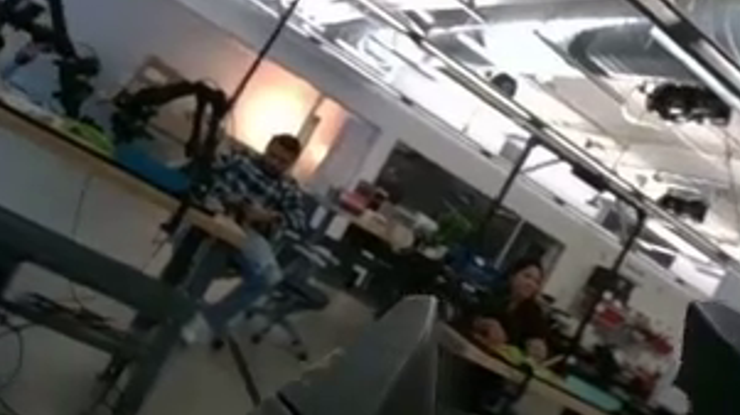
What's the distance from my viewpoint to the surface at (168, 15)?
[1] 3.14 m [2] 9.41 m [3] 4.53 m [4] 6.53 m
[3]
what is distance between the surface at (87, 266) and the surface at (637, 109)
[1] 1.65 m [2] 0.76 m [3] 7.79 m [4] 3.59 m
[4]
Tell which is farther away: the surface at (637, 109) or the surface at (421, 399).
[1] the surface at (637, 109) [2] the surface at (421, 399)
[1]
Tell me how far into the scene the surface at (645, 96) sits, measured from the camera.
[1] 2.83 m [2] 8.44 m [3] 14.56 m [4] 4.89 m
[4]
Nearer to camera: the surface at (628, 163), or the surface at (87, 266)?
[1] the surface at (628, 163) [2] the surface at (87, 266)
[2]
